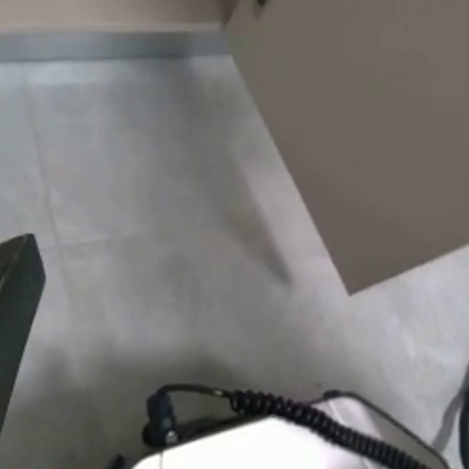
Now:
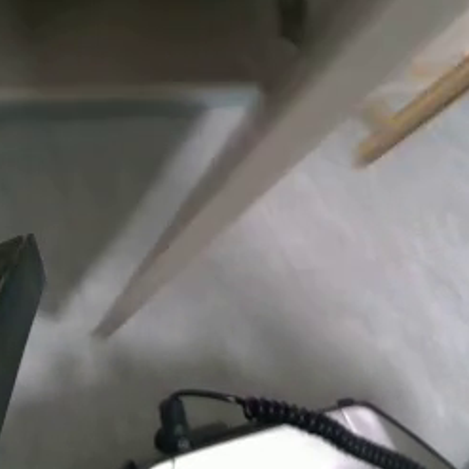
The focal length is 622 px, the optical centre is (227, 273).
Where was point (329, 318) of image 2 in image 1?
[299, 257]
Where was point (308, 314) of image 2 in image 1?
[278, 253]
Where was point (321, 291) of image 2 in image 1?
[291, 231]
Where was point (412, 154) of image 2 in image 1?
hidden
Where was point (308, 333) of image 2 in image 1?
[279, 271]
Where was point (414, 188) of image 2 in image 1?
hidden
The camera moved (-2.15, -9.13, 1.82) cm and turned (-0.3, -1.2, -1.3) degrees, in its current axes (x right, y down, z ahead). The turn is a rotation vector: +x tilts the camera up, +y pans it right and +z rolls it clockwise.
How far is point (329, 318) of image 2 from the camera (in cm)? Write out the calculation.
Match in image 1: (299, 257)
Lens distortion: small
Corrected for the turn = (299, 257) rotated by (0.3, 1.2, 1.3) degrees = (313, 255)
Shift in y = 255 − 318 = -63 px
Pixels from centre = 255 − 273 = -18 px
Depth = (focal length × move down − pixels from centre × move ahead) / shift = (622 × (-9.13) − (-18) × 1.82) / (-63) = (-5678.86 − (-32.76)) / (-63) = -5646.1 / (-63) = 89.6 cm
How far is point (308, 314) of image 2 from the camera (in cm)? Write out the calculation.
Match in image 1: (278, 253)
Lens distortion: small
Corrected for the turn = (278, 253) rotated by (0.3, 1.2, 1.3) degrees = (292, 251)
Shift in y = 251 − 314 = -63 px
Pixels from centre = 251 − 273 = -22 px
Depth = (focal length × move down − pixels from centre × move ahead) / shift = (622 × (-9.13) − (-22) × 1.82) / (-63) = (-5678.86 − (-40.04)) / (-63) = -5638.82 / (-63) = 89.5 cm
